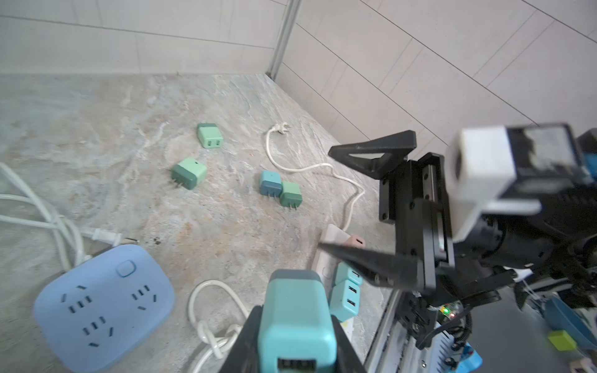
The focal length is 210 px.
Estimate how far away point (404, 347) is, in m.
0.356
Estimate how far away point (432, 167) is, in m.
0.197
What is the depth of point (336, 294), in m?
0.296
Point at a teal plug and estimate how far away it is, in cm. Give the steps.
Pixel: (297, 346)
Opposite edges: (261, 321), (331, 321)
Span in the image = 331 - 261 = 70 px
Physical span: about 2.5 cm
Depth = focal length * physical span / span in the image = 210 * 2.5 / 70 = 7.5 cm
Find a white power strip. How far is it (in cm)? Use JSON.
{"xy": [324, 266], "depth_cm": 34.9}
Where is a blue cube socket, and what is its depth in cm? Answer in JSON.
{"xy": [270, 181], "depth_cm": 41.9}
